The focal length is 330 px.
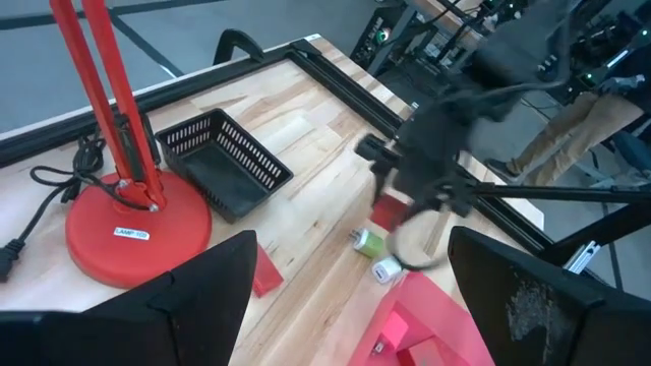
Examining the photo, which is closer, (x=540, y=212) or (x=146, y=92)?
(x=146, y=92)

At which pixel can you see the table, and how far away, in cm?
[315, 193], 54.5 cm

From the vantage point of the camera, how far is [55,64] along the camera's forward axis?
60.89 inches

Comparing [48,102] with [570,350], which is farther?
[48,102]

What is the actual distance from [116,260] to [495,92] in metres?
0.439

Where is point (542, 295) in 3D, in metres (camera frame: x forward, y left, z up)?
(0.067, -0.044, -0.023)

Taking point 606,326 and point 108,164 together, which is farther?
point 108,164

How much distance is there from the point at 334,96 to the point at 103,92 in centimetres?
53.7

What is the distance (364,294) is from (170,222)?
275 mm

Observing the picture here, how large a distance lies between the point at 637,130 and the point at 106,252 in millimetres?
4634

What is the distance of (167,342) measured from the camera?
0.057 metres

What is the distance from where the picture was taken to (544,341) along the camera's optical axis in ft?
0.221

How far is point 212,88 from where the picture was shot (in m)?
0.585

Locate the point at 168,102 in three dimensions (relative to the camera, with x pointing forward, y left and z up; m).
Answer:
(0.517, 0.251, 0.133)

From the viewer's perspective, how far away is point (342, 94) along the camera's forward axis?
2.460ft

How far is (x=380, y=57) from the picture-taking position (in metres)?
2.255

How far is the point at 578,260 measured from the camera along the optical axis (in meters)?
0.636

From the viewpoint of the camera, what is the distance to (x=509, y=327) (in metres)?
0.078
